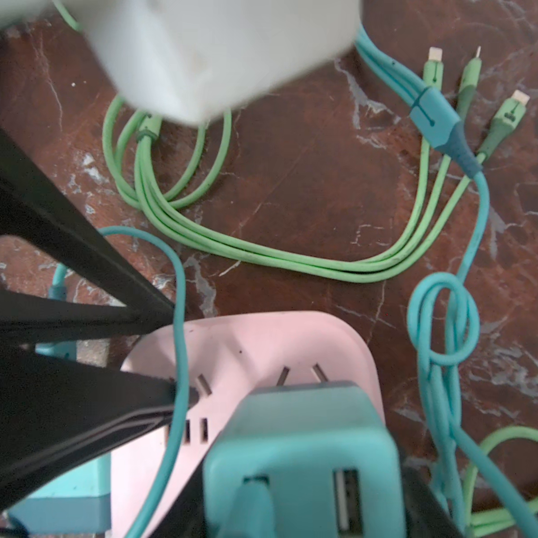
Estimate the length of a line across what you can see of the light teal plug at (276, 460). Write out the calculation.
Real size ≈ 4.0 cm
Edge pixels: (205, 460), (398, 460)
Size in pixels = 398 - 205 = 193 px
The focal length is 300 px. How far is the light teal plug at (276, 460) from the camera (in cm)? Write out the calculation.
Depth = focal length × real size / size in pixels = 300 × 4.0 / 193 = 6.2 cm
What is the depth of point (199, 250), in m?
0.148
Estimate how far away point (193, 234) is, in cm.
14.1
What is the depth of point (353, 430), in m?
0.063
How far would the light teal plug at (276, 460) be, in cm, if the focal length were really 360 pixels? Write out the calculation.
Depth = focal length × real size / size in pixels = 360 × 4.0 / 193 = 7.5 cm
